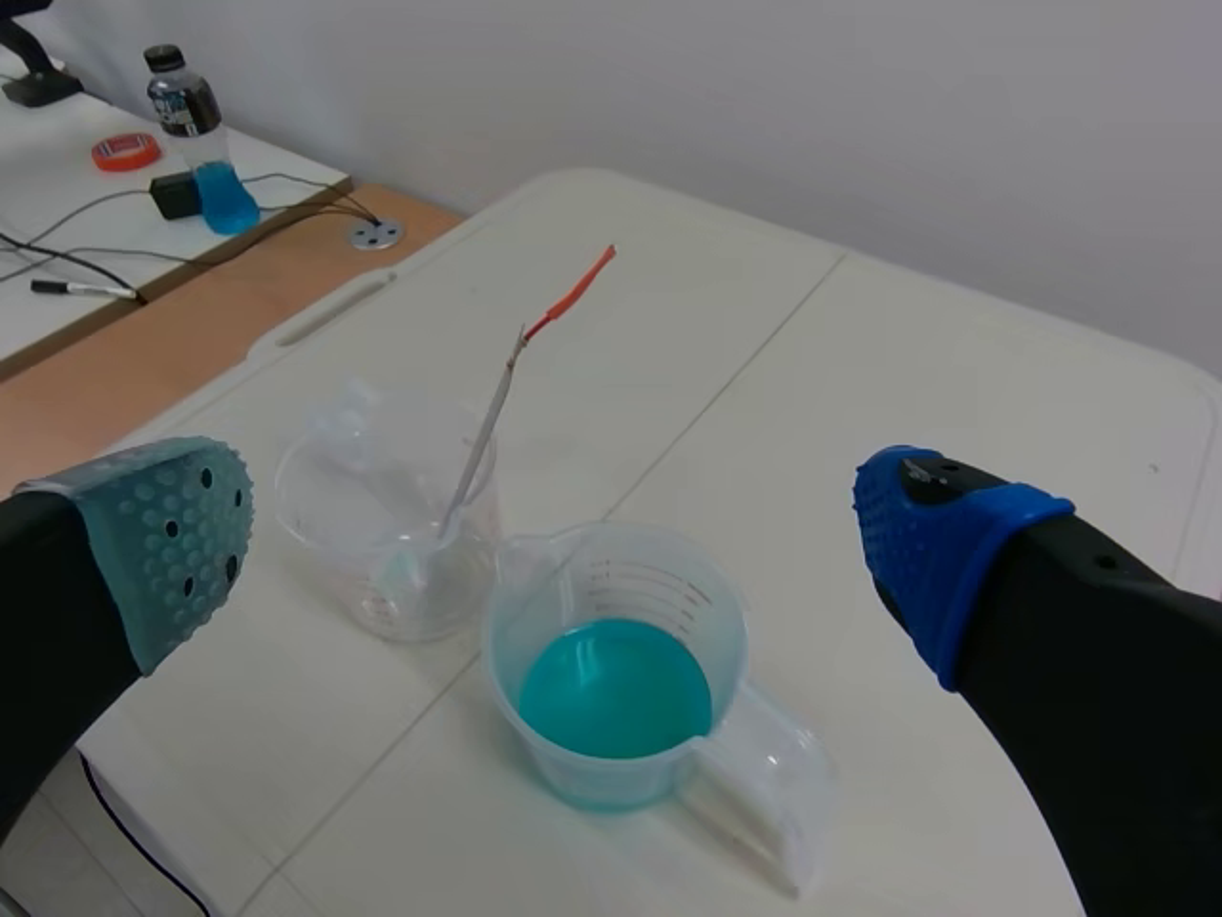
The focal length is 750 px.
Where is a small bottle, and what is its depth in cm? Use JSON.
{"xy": [188, 113], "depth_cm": 86.6}
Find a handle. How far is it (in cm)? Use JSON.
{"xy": [350, 295], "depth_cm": 54.9}
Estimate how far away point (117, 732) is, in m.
0.33
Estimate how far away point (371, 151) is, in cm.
103.9
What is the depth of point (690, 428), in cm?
44.8
